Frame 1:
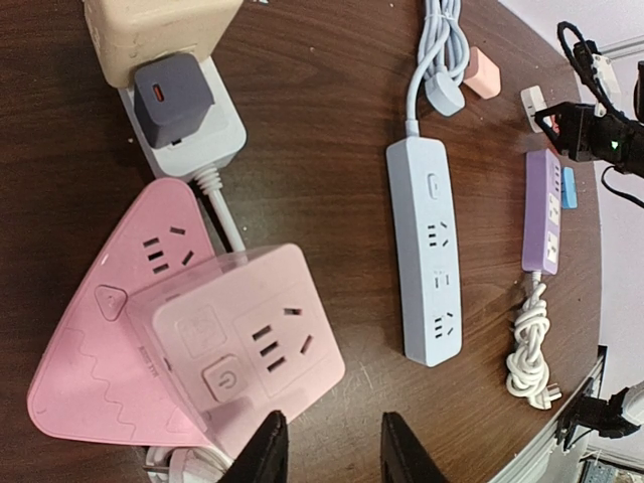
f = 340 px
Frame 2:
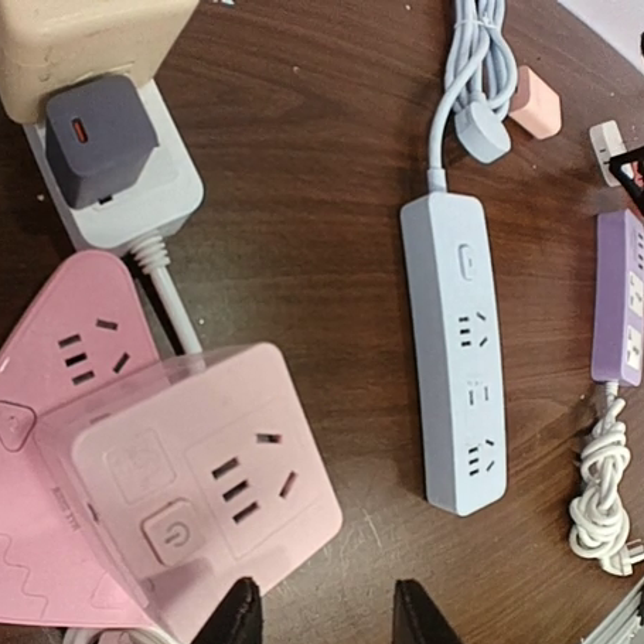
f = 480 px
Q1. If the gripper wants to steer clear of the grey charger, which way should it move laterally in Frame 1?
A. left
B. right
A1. B

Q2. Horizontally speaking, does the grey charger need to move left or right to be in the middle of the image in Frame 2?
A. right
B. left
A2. A

